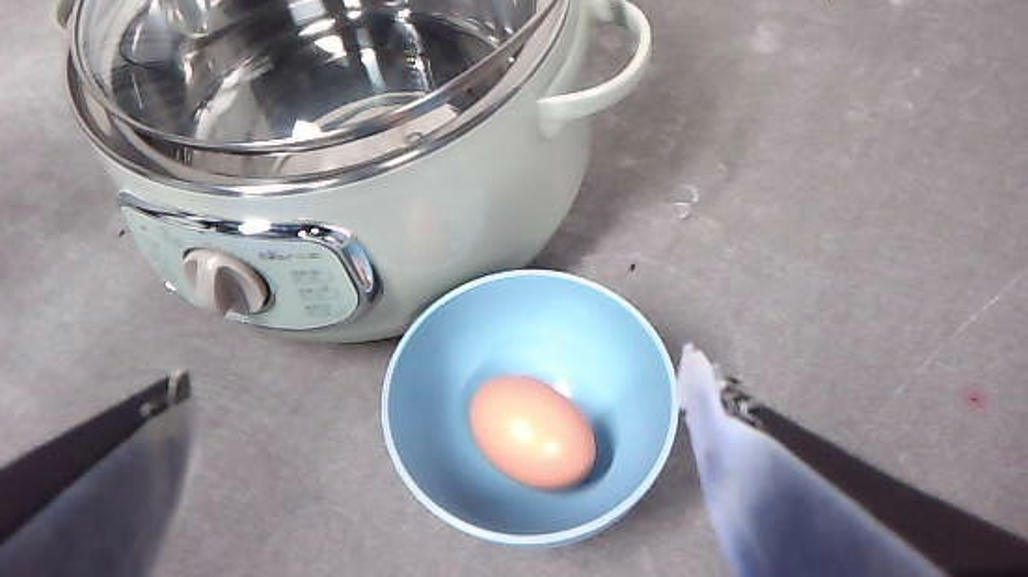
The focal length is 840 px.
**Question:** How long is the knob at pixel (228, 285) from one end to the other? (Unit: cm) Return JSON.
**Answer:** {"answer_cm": 3.8}

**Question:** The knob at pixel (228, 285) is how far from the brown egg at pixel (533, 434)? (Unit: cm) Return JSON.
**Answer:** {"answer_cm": 14.3}

